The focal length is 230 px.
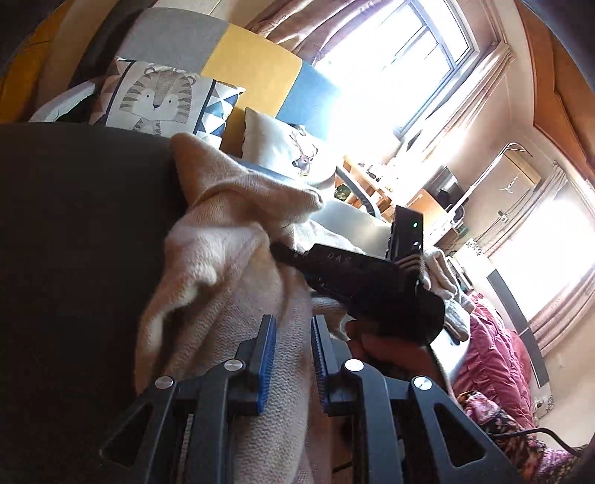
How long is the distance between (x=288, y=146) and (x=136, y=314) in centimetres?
83.4

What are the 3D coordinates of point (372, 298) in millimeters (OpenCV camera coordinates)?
(56, 28, 155)

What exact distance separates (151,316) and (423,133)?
2.062m

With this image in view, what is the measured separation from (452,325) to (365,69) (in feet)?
5.115

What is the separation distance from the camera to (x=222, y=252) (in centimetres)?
14.4

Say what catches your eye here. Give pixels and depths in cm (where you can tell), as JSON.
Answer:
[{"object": "dark table", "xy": [74, 242]}, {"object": "tiger pillow", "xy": [156, 99], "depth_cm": 49.2}, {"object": "sofa", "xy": [253, 66], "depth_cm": 65.3}]

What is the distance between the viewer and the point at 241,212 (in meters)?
0.186

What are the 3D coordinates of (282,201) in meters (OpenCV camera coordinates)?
(-0.009, -0.051, 0.195)

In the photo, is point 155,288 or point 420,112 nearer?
point 155,288

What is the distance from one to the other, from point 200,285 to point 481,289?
3.204 meters

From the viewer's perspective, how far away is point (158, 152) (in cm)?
28.4

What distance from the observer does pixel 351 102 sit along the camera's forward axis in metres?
1.063

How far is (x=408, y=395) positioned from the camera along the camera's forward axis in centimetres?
6.4

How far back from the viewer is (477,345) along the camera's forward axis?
2.731ft

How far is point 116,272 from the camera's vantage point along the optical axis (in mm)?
149

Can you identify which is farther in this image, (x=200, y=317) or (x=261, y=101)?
(x=261, y=101)

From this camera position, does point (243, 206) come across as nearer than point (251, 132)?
Yes

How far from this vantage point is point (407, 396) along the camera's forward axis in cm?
6.3
